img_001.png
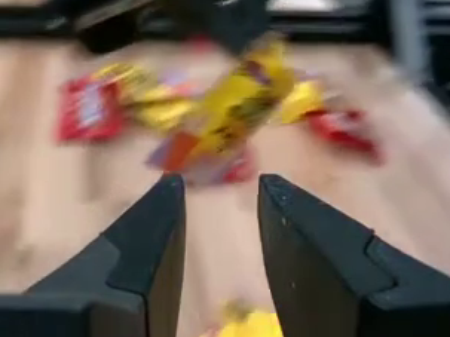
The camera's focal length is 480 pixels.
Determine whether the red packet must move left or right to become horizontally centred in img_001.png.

right

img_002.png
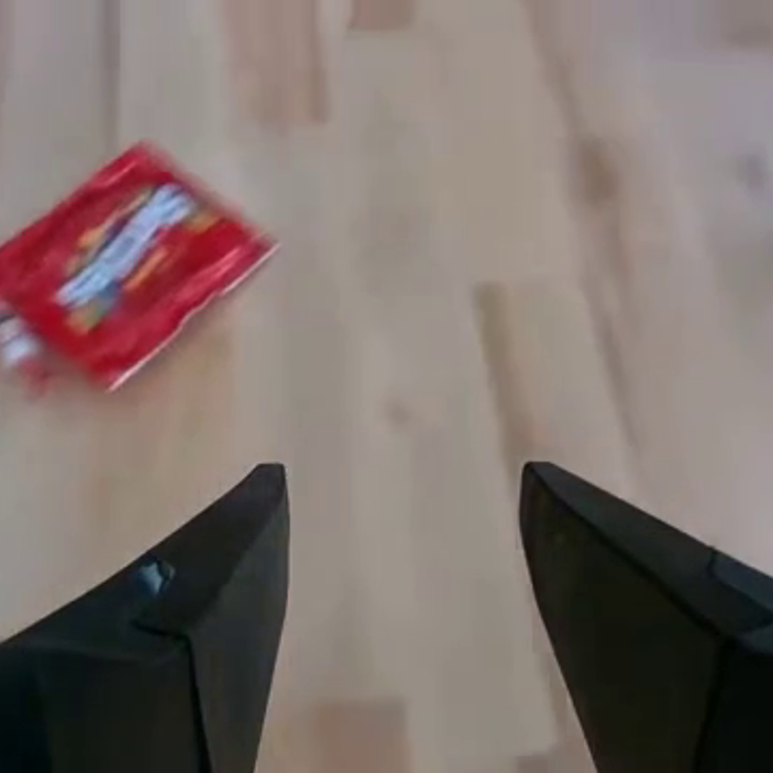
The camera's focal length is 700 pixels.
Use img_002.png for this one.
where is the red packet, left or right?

left

